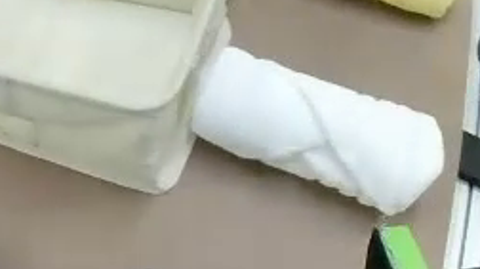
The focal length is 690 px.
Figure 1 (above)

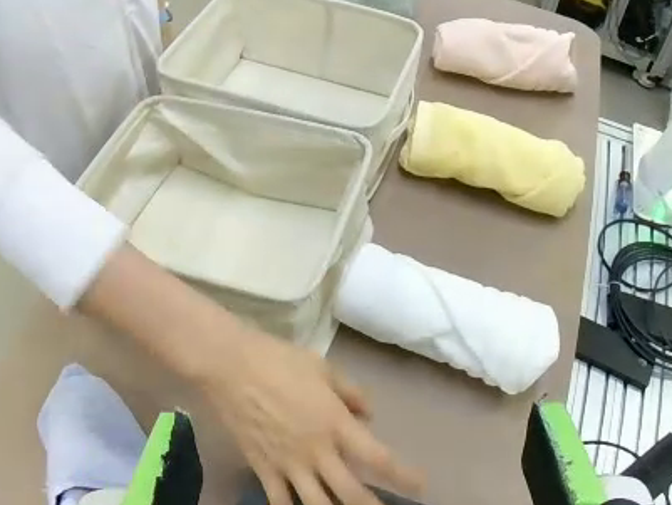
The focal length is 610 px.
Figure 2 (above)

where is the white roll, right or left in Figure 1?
Right.
